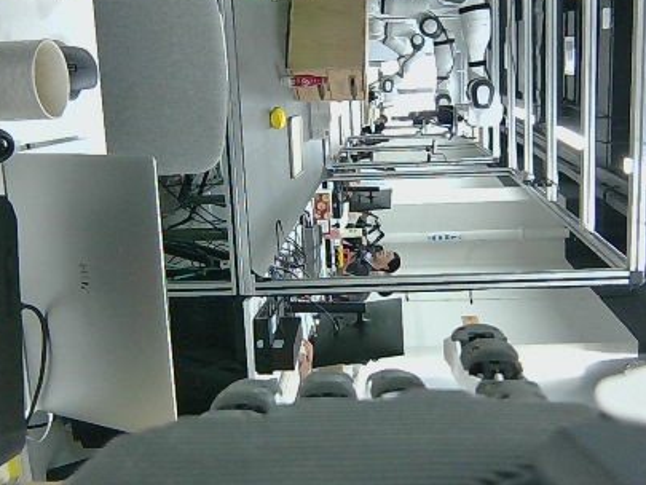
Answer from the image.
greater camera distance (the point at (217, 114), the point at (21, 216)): The point at (217, 114)
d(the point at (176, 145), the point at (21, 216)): 42.3 cm
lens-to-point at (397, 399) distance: 11.6 cm
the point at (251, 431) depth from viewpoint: 11.2 cm
